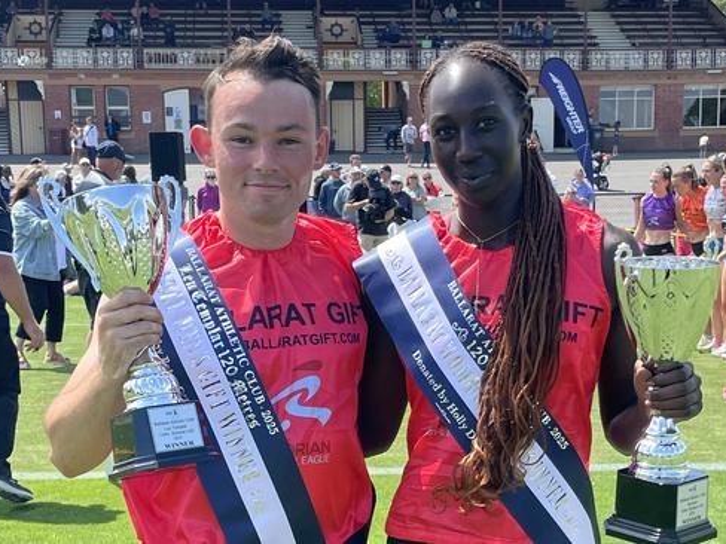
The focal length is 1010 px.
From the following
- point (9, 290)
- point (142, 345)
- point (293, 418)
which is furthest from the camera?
point (9, 290)

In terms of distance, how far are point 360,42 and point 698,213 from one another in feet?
99.3

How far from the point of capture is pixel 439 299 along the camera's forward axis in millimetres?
2217

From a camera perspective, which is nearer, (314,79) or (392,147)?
(314,79)

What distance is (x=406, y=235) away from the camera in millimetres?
2328

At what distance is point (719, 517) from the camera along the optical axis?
4631 mm

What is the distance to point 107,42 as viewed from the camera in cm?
3617

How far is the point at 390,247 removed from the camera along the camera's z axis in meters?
2.34

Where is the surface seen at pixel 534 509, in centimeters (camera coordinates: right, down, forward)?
(36, 50, 211)

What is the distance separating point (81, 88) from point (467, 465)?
34351mm

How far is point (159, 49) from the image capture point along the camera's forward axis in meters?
34.5

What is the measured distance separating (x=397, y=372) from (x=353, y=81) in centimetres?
3360

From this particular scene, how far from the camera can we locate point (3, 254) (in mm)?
5492

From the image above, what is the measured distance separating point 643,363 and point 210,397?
36.1 inches

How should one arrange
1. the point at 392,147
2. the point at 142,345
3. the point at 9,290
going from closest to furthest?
the point at 142,345, the point at 9,290, the point at 392,147

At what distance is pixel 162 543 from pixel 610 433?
1003 millimetres

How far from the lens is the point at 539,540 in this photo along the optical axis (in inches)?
82.3

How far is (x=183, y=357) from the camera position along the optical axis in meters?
2.20

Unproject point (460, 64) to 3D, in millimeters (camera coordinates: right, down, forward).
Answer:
(205, -437, 2118)

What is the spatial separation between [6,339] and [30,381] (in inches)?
108

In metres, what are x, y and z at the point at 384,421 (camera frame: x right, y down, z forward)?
(0.05, 0.34, 2.33)

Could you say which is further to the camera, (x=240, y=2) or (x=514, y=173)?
(x=240, y=2)

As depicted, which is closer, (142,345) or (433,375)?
(142,345)
